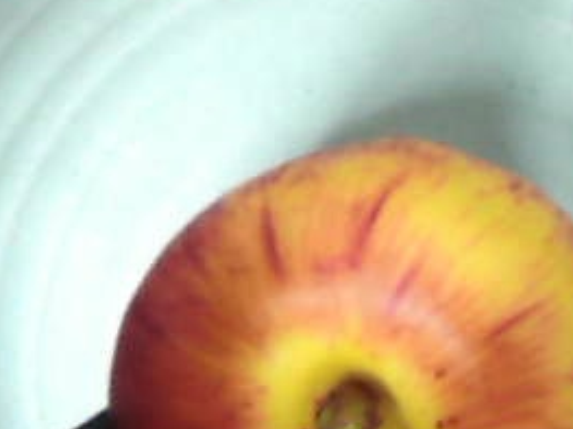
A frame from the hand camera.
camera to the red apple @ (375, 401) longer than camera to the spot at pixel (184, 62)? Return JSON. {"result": false}
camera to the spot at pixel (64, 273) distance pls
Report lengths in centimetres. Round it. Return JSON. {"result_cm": 17}
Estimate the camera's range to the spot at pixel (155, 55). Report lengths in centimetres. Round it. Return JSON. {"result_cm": 17}
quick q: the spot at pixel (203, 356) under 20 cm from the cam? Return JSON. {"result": true}
